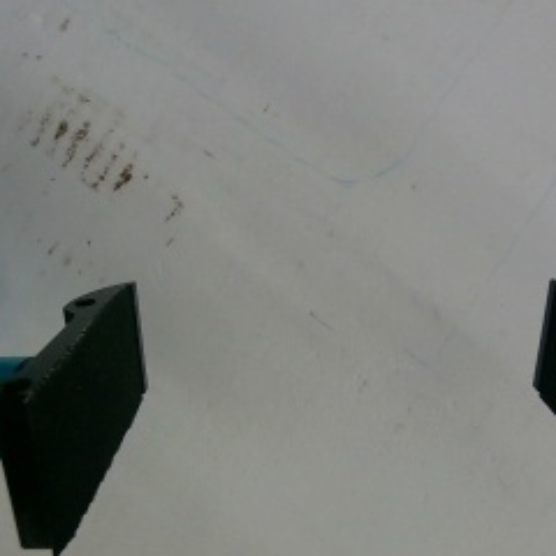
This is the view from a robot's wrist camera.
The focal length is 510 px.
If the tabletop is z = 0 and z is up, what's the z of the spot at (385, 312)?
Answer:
Approx. 0.0 inches.
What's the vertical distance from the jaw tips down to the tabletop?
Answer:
Approx. 5.9 inches.
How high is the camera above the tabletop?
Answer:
Approx. 10.4 inches.
